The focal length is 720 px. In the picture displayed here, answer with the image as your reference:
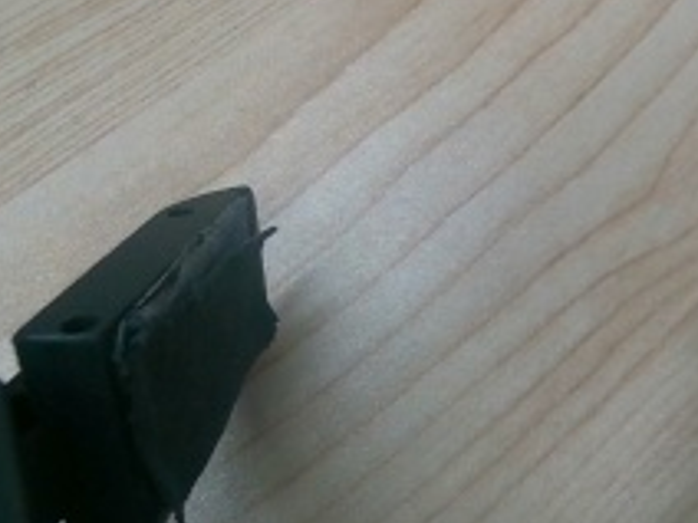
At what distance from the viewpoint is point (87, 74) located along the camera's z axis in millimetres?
128

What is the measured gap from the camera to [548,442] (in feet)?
0.300

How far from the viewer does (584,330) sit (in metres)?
0.096

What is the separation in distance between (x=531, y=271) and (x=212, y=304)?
4.6 centimetres

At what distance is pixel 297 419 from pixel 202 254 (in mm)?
31

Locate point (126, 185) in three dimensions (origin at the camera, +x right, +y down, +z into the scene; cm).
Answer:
(-3.3, -1.2, 11.8)

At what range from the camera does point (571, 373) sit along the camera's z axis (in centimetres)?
9.4

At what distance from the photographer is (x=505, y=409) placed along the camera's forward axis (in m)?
0.094

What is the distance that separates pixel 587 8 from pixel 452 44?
25 millimetres

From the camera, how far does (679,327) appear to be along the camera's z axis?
94mm

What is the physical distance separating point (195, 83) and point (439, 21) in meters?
0.042

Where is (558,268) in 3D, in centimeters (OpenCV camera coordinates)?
(3.0, 0.1, 10.1)

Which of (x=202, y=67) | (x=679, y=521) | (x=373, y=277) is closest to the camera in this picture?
(x=679, y=521)

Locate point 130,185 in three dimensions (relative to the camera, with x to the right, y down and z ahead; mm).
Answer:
(-33, -12, 118)

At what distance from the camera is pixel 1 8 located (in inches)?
5.39

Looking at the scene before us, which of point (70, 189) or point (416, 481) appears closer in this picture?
point (416, 481)

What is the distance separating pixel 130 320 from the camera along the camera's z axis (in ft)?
0.221

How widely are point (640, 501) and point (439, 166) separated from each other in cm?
5.6

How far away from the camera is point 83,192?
0.119 metres

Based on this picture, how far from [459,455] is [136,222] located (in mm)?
60

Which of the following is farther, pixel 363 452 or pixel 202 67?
pixel 202 67

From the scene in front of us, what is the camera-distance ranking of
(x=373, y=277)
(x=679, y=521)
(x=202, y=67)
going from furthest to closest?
(x=202, y=67), (x=373, y=277), (x=679, y=521)
